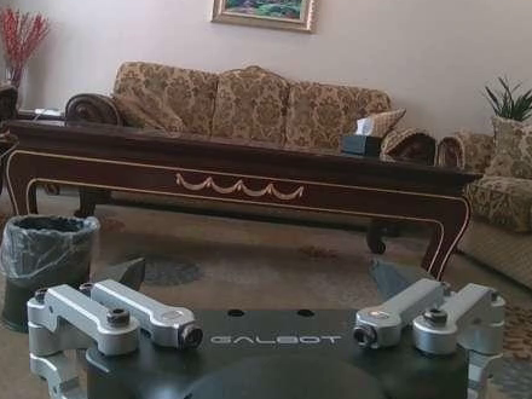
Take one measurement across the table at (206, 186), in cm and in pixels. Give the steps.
Actual size ~ 161.5 cm
Endpoints: (8, 155), (466, 228)
Size in pixels = sqrt((466 - 8)**2 + (228 - 155)**2) = 464 px
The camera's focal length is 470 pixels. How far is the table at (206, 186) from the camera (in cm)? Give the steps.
Depth = focal length * actual size / size in pixels = 470 * 161.5 / 464 = 163.6 cm
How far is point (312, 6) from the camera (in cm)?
361.5
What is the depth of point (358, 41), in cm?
365.8
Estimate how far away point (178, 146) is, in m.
1.612
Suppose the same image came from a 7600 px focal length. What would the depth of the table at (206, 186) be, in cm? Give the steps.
Depth = focal length * actual size / size in pixels = 7600 * 161.5 / 464 = 2645.3 cm
